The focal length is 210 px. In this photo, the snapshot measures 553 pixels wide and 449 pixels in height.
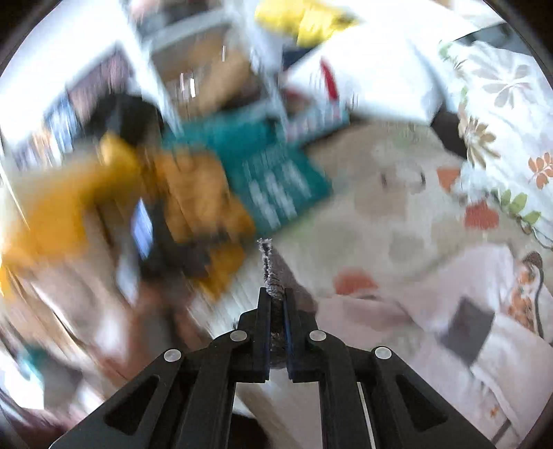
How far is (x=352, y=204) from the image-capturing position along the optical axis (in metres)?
0.407

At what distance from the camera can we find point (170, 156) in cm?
44.9

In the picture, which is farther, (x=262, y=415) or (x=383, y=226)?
(x=383, y=226)

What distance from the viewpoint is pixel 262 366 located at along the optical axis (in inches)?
2.61

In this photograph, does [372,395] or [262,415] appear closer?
[372,395]

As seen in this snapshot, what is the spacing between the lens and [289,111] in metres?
0.720

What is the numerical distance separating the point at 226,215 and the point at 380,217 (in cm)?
29.1

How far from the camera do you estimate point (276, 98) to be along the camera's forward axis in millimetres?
656

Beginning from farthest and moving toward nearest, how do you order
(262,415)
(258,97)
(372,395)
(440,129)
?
(258,97)
(440,129)
(262,415)
(372,395)

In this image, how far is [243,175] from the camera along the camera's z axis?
46.2 cm

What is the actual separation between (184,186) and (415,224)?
1.512 feet

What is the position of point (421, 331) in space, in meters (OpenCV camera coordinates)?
(0.196, 0.125, 0.211)

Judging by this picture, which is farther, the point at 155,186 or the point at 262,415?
the point at 155,186

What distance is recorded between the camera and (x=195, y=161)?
447mm

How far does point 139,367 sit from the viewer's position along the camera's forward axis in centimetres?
13.8

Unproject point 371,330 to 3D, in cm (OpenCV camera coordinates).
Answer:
(12.9, 12.3, 24.0)

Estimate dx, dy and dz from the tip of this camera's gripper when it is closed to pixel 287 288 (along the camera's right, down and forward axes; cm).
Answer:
(0.6, -0.8, -1.3)

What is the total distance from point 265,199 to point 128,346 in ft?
1.196

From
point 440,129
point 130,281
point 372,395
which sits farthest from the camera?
point 440,129

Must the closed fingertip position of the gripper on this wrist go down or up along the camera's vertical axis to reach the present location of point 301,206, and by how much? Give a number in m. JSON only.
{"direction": "up", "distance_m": 0.100}

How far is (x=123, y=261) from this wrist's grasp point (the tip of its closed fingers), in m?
0.156

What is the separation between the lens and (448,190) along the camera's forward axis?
32.6cm

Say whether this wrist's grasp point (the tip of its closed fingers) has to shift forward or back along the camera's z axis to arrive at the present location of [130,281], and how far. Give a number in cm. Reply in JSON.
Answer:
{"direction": "forward", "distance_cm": 4.9}

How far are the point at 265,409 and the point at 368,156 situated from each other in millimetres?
584

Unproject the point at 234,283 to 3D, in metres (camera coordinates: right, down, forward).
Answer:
(-0.070, 0.083, 0.374)

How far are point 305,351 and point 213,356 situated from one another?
3.5 centimetres

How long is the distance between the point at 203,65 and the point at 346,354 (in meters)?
0.929
